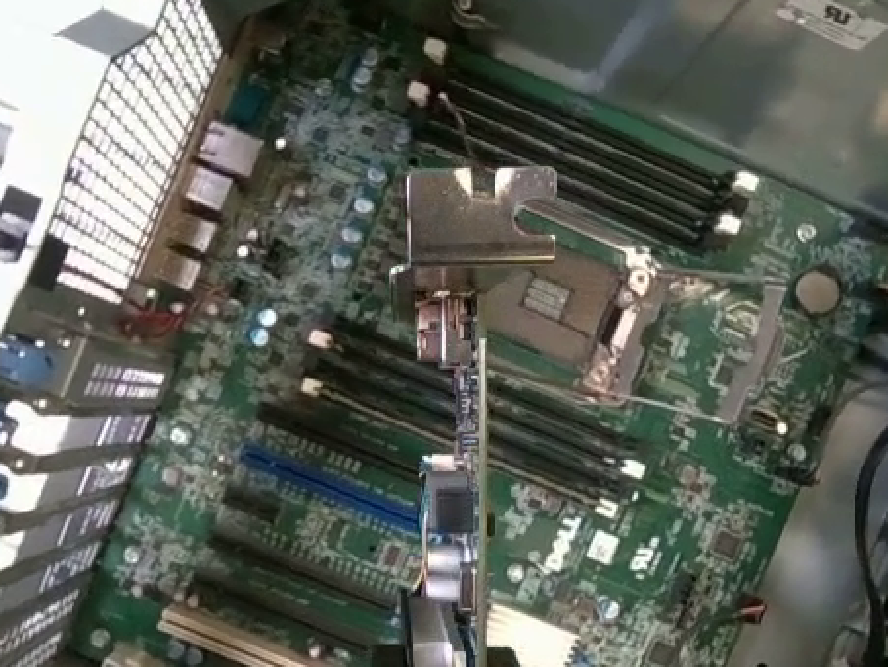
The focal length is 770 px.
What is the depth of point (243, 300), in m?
0.346
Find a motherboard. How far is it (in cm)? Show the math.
Position in the image: (265, 585)
Opposite edges: (187, 323), (774, 545)
Apparent size = sqrt((774 - 187)**2 + (545 - 323)**2) = 628 px
Actual size ~ 28.5 cm
Depth = focal length * actual size / apparent size = 770 * 28.5 / 628 = 34.9 cm
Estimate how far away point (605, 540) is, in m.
0.349
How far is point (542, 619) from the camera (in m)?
0.348
